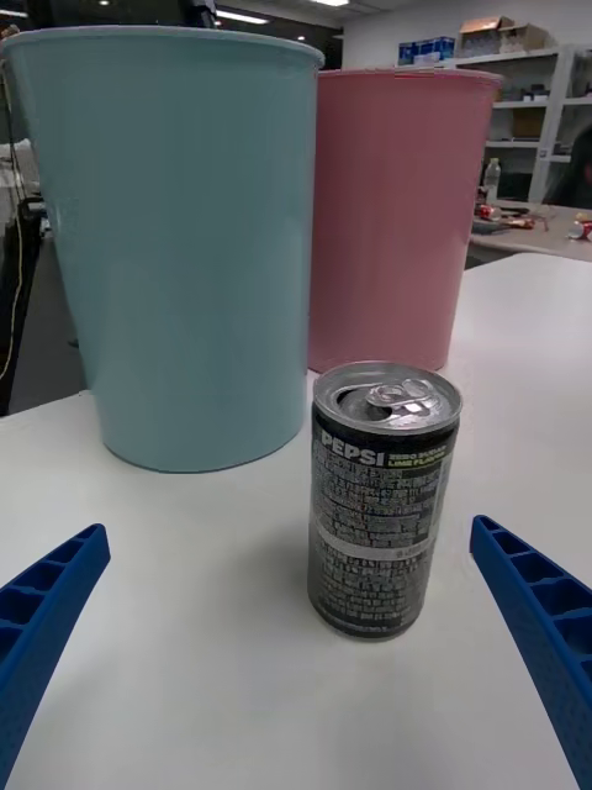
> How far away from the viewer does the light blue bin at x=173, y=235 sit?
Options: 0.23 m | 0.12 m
0.23 m
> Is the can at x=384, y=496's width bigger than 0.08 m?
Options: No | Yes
No
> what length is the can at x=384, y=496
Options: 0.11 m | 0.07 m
0.11 m
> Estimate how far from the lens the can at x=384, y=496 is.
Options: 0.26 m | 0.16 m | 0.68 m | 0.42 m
0.16 m
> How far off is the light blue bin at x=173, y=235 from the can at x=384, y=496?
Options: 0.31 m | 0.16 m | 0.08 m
0.16 m
